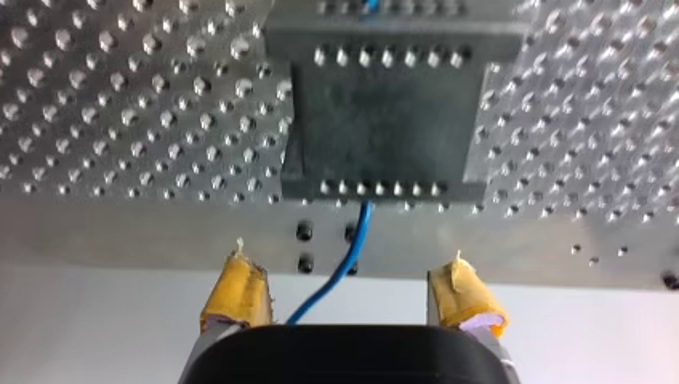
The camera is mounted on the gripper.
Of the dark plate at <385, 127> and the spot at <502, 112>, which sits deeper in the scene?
The spot at <502, 112> is further.
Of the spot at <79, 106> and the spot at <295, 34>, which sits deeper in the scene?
The spot at <79, 106> is further.
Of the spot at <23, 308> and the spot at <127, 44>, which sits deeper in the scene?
The spot at <23, 308> is further.
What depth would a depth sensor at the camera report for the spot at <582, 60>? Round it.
Close to 0.22 m.
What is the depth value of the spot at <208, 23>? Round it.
I'd say 0.22 m.
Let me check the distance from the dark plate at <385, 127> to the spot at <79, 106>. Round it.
Straight line: 0.20 m.
